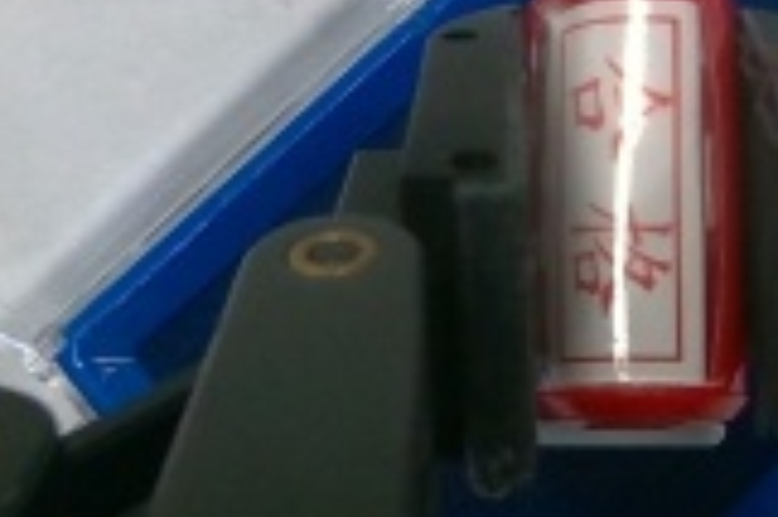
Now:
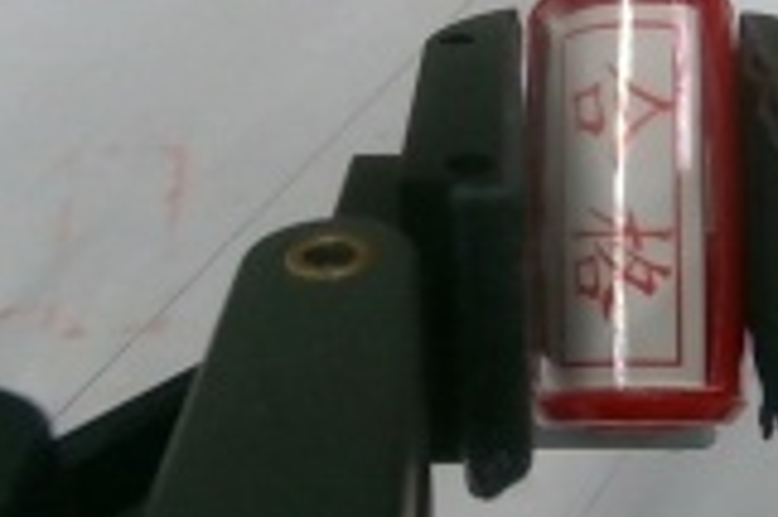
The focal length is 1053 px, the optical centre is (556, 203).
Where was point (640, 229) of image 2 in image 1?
moved
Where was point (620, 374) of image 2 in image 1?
moved
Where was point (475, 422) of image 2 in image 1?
on the gripper
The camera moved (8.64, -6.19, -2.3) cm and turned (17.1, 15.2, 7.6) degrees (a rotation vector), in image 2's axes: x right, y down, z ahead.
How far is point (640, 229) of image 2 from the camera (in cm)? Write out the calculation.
Match in image 1: it moved, so can't triangulate
Depth by eye ≈ 10.3 cm
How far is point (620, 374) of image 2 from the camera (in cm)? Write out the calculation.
Match in image 1: it moved, so can't triangulate
Depth by eye ≈ 10.1 cm
